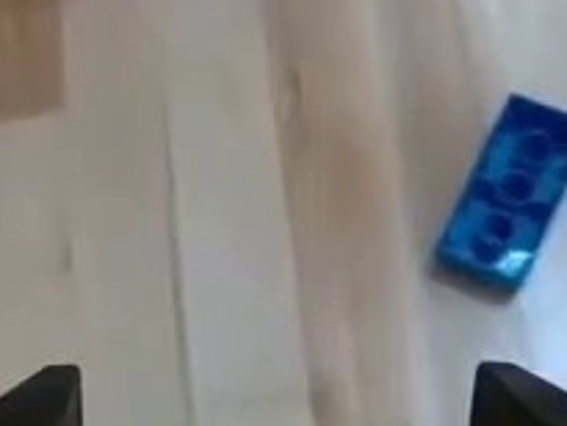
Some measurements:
Give me the range from the camera to the surface at [275, 239]. 13.8 in
please estimate depth for the surface at [1, 56] 15.2 in
Is the surface at [4, 87] further away from the camera than the surface at [471, 170]? yes
How far does the surface at [264, 109] lie from the point of view of this shot? 14.4 in
Please compute the straight-line distance between the surface at [471, 170] and the surface at [230, 59]. 4.4 in
Tell me how far into the scene the surface at [206, 147] sits, measured from the camera. 14.3 in
